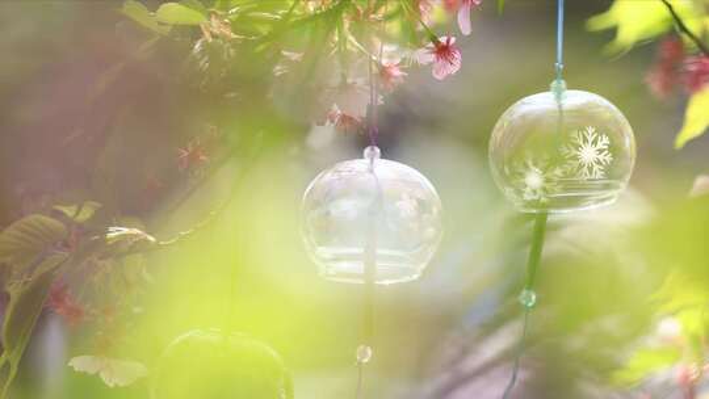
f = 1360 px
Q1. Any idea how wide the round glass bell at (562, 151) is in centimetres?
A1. 7.9

